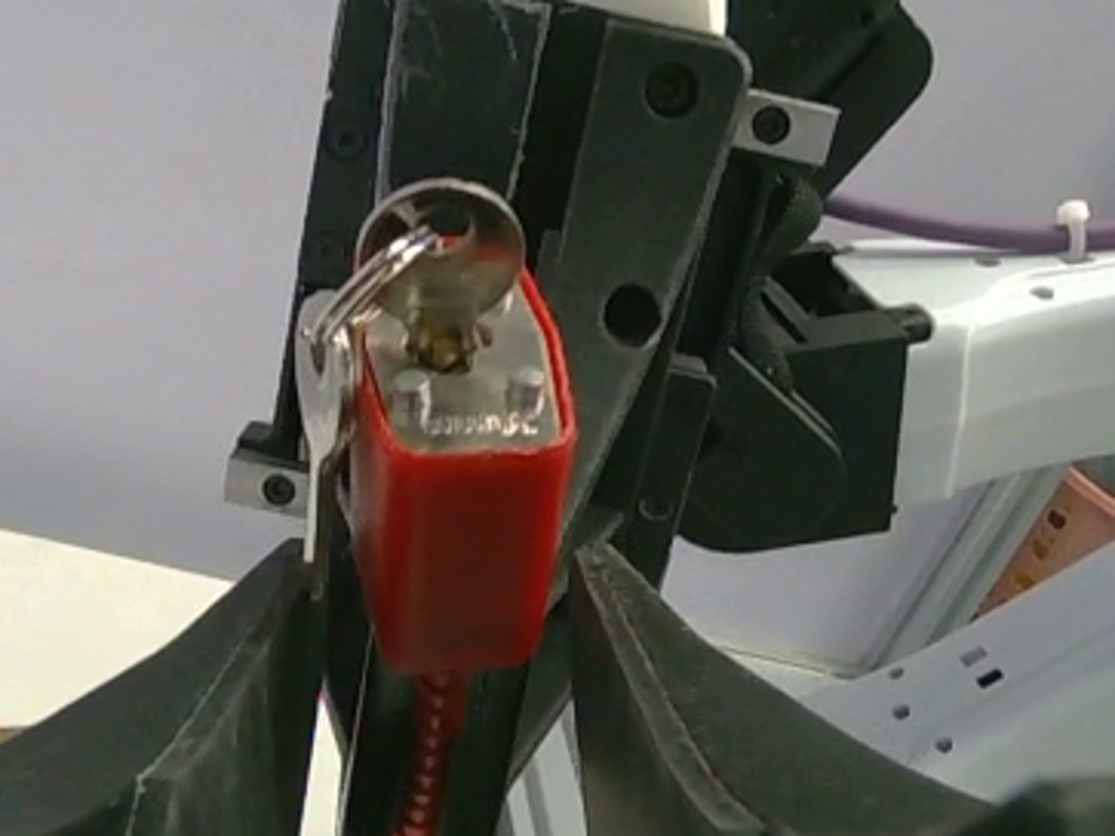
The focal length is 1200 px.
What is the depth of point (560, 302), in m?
0.162
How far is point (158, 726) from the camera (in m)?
0.087
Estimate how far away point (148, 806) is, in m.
0.071
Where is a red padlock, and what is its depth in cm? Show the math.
Position in the image: (459, 456)
Edges: (351, 473), (569, 473)
Apparent size = 569 - 351 = 218 px
Actual size ≈ 2.1 cm
Depth = focal length × actual size / apparent size = 1200 × 2.1 / 218 = 11.6 cm
